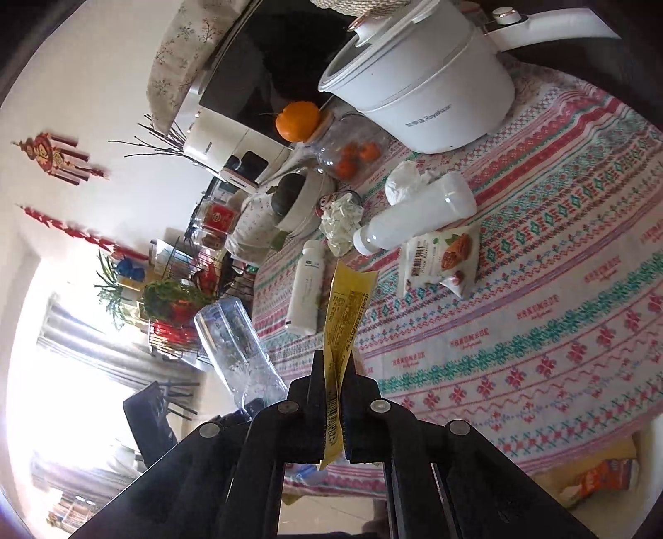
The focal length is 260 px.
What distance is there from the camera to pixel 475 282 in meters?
0.218

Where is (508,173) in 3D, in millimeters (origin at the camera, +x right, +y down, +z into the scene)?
(188, -127, 205)

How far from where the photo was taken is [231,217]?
31.52 inches

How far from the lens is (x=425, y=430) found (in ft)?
0.223

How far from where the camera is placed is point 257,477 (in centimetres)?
4.8

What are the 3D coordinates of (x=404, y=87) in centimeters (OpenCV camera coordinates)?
(7.3, -21.0, 19.4)

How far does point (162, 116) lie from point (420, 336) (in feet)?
1.963

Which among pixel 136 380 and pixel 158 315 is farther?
pixel 136 380

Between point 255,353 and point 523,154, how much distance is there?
366 millimetres

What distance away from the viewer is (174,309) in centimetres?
59.9

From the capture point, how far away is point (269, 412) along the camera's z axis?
0.075m

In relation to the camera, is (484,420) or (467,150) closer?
(484,420)

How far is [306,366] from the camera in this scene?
396 millimetres

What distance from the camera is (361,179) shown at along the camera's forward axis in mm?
441

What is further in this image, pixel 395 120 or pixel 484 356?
pixel 395 120

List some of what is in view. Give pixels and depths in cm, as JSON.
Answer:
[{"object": "white electric pot", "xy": [427, 83], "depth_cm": 18.1}, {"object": "frosted white bottle", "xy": [414, 224], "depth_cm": 25.9}, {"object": "nut snack bag", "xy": [439, 261], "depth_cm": 23.0}, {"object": "dark squash", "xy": [286, 193], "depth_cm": 49.3}, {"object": "white tissue ball", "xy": [404, 185], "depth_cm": 28.9}, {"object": "slim white bottle", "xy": [307, 294], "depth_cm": 39.7}]

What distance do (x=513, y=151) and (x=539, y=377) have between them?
0.235 metres

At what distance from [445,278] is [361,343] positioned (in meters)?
0.139
